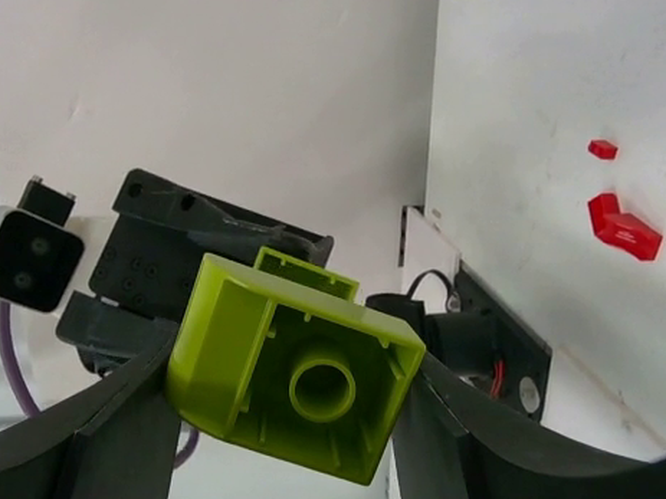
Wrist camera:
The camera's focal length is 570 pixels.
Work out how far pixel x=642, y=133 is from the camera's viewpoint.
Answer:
0.342 m.
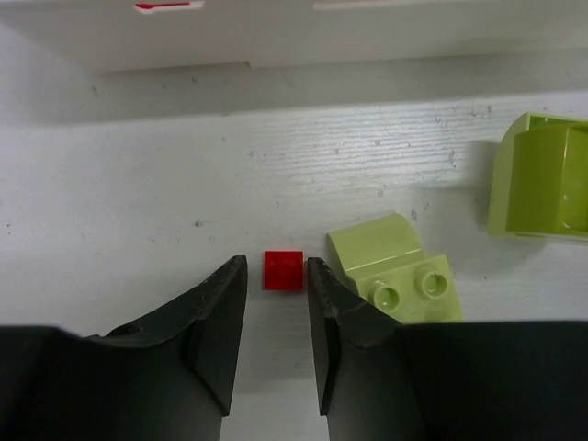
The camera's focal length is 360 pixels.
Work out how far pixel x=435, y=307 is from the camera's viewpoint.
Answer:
0.115 m.
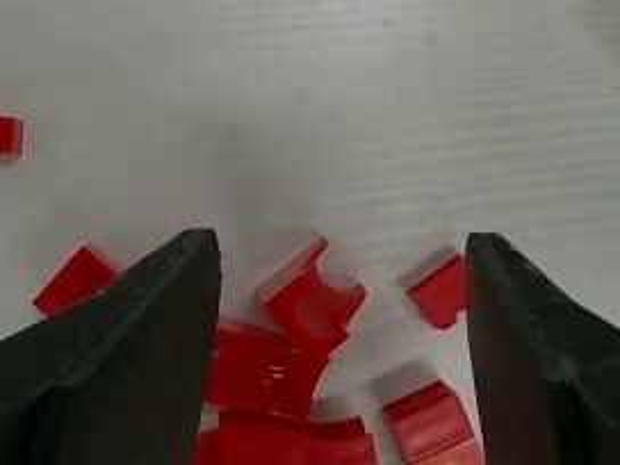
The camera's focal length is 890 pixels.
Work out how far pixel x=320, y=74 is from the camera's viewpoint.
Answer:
0.205 m.
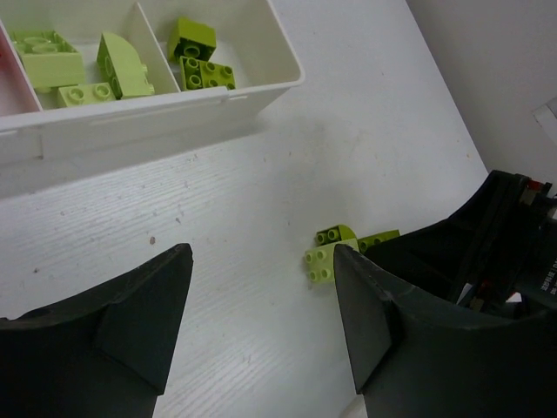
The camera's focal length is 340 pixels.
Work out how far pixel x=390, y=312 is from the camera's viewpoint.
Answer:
0.079 m.
